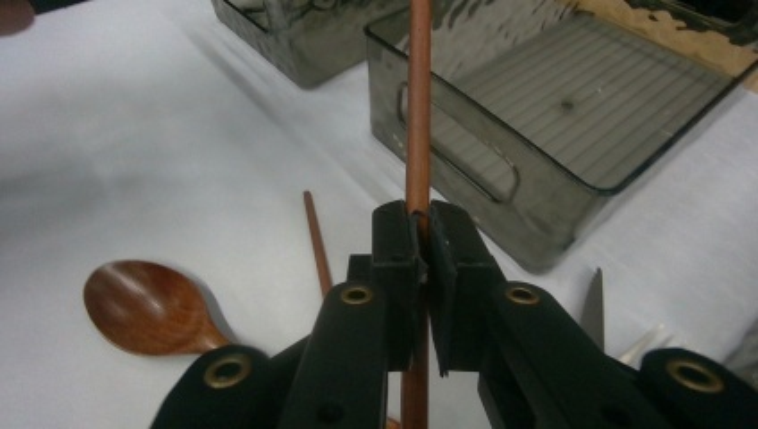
Is the wooden spoon located at (143, 301) small enough across to fit a 80 mm opening? Reply YES or NO.

YES.

Find the distance between the wooden spoon located at (143, 301) and the camera. Roughly is fine.

About 190 mm.

